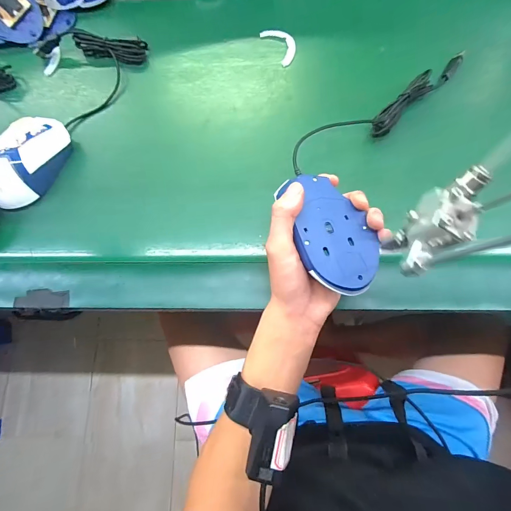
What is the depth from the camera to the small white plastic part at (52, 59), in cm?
43.6
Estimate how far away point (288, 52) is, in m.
0.410
